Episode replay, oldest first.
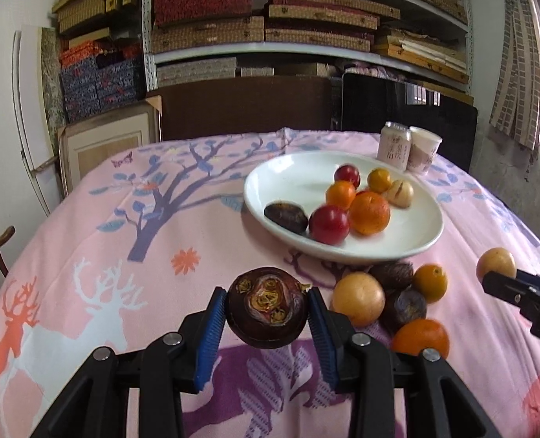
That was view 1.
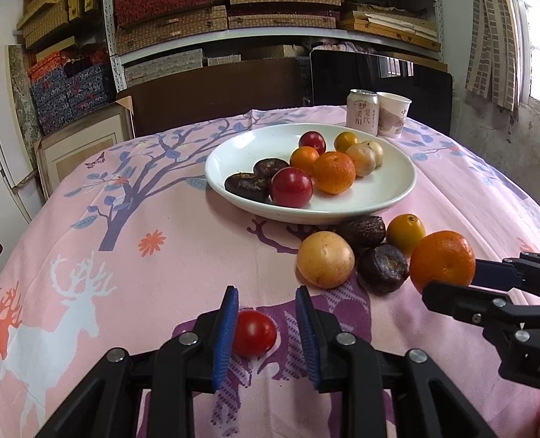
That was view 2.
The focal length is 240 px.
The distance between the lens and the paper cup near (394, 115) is 39 cm.
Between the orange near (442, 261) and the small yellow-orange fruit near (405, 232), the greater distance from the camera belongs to the small yellow-orange fruit.
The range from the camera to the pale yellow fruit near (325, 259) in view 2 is 16 cm.
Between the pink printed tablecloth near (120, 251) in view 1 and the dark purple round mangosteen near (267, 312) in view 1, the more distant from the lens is the pink printed tablecloth.
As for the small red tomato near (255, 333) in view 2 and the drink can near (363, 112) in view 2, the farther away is the drink can.
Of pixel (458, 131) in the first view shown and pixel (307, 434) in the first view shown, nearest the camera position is pixel (307, 434) in the first view shown.
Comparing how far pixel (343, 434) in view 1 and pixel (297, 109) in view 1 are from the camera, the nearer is pixel (343, 434) in view 1.
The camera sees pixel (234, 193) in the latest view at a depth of 24 cm.
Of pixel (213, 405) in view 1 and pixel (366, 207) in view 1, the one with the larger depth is pixel (366, 207) in view 1.
